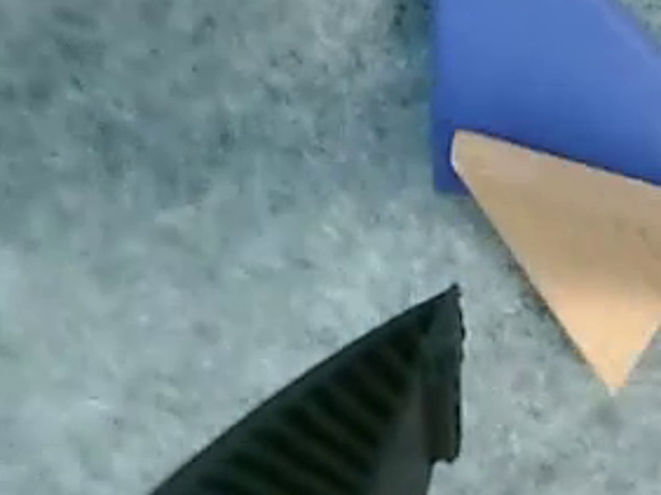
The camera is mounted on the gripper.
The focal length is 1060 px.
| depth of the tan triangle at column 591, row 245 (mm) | 142 |
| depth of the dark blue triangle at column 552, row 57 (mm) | 133 |
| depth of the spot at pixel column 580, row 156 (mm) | 138 |
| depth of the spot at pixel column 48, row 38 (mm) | 152 |
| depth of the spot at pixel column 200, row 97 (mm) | 151 |
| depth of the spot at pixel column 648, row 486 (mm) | 163 |
